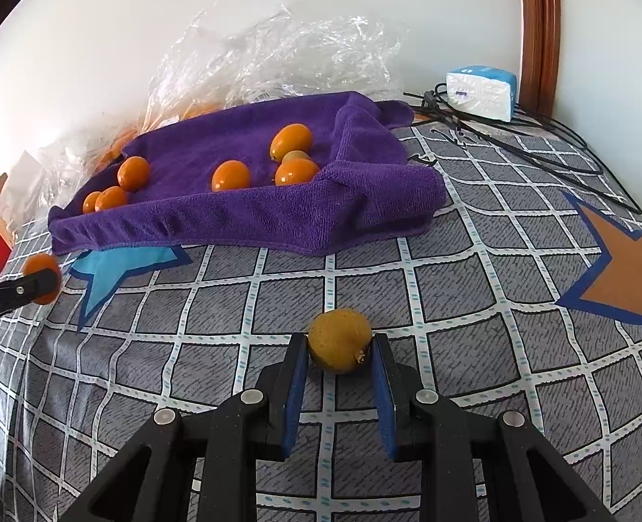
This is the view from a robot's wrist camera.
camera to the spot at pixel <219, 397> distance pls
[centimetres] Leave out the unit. 11.9
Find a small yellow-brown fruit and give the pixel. <338, 339>
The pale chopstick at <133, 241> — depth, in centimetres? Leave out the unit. Not in this picture.
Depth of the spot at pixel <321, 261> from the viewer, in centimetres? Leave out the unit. 16.7
